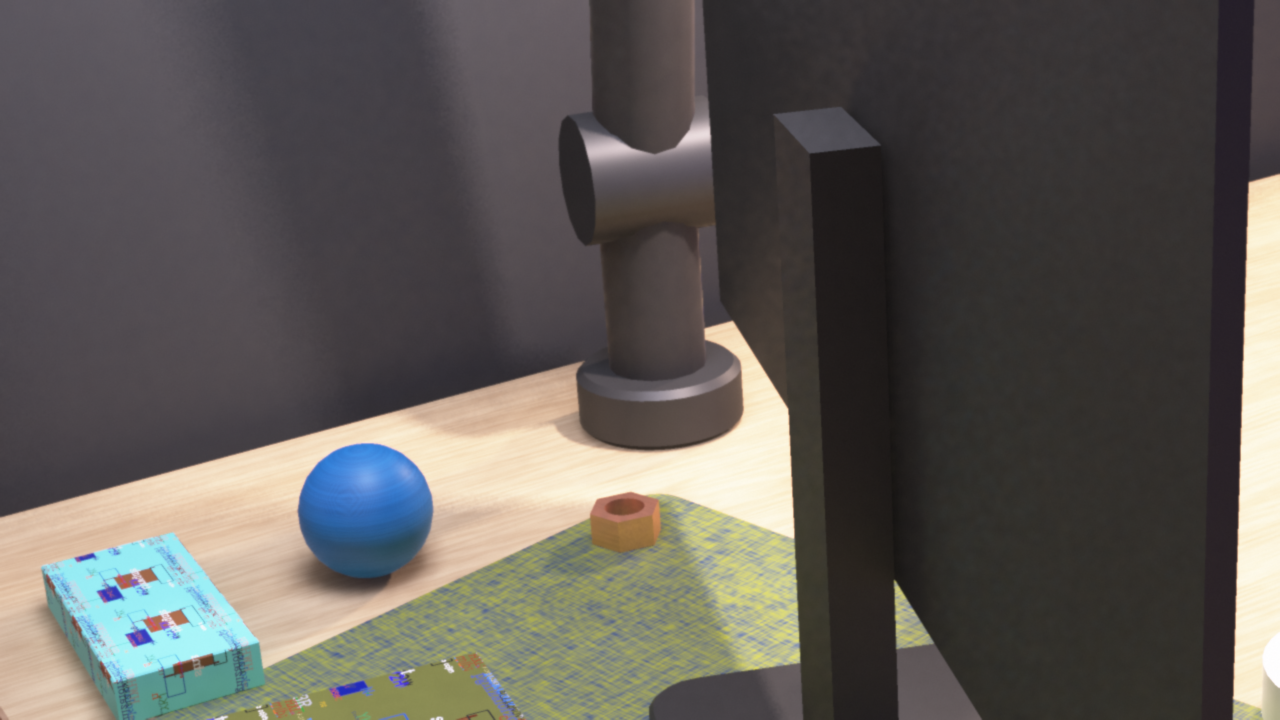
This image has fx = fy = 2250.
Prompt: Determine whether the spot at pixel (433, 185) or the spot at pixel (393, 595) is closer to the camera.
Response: spot at pixel (393, 595)

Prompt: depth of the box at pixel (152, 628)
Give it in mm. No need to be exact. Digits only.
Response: 1030

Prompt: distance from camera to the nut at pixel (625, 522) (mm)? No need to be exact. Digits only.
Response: 1119

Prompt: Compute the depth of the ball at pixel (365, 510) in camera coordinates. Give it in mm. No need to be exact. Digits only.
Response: 1079

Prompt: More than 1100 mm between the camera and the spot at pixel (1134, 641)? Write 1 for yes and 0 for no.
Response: 0

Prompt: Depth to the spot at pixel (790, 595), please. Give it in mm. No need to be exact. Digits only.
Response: 1068

